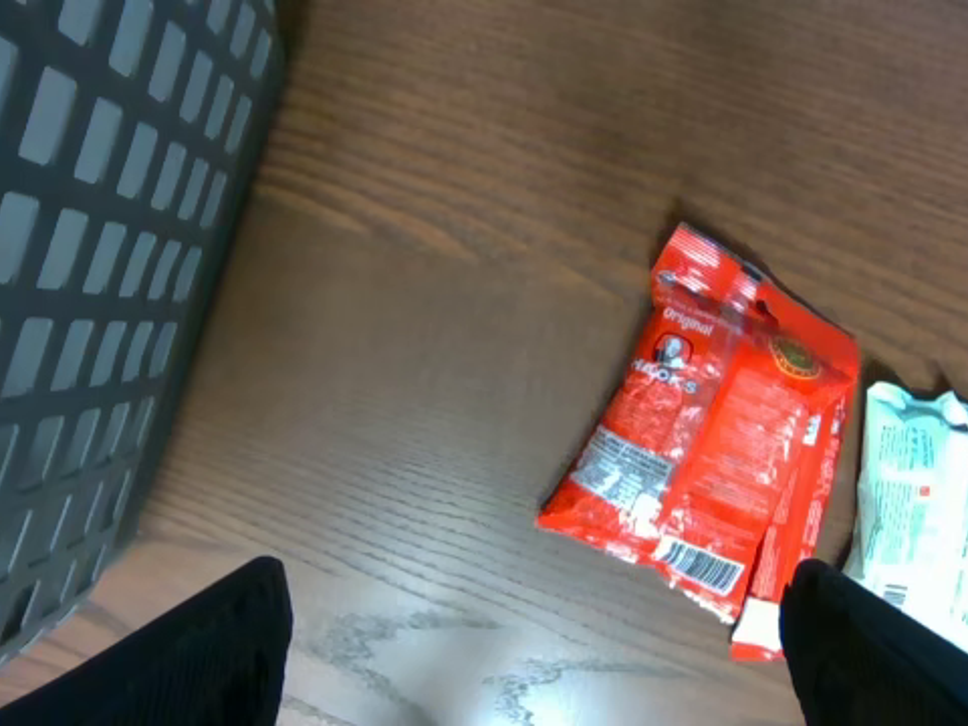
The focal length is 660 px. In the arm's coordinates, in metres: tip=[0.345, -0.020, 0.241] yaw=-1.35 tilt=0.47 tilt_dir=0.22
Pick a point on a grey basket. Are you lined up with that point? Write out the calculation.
Grey basket: at (75, 109)
Going straight down, the gripper lands at: (529, 437)
Error right in the picture ≈ -0.132 m
Error up in the picture ≈ 0.109 m
Picture right, in the arm's axes = (cos(yaw), sin(yaw)) = (cos(-1.35), sin(-1.35)) = (0.219, -0.976)
Picture up, in the arm's axes = (-sin(yaw), cos(yaw)) = (0.976, 0.219)
Move = error right × picture right + error up × picture up = -0.132 × (0.219, -0.976) + 0.109 × (0.976, 0.219) = (0.077, 0.153) m
Target = tip + move = (0.345, -0.020) + (0.077, 0.153) = (0.422, 0.133) m
Length of the move = √(0.077² + 0.153²) = 0.171 m
Lined up (within 0.02 m)? 0.171 ≥ 0.02, so no
